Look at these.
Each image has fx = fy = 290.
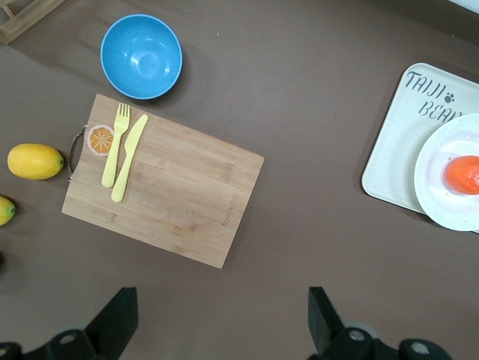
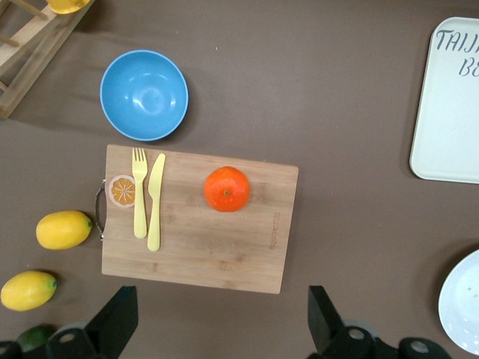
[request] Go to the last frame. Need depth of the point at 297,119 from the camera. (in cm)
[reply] About 49.9 centimetres.
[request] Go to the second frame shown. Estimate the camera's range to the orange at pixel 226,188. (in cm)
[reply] About 44.7 centimetres.
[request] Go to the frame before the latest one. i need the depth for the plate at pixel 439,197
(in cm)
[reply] About 58.1 centimetres.
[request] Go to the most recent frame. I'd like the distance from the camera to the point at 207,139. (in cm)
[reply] About 50.4 centimetres.
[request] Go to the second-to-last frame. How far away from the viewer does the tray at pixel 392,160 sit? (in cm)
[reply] About 56.8 centimetres.
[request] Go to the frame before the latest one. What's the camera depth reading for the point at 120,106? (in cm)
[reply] About 52.6 centimetres.
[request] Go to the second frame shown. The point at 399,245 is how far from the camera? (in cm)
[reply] About 53.1 centimetres.
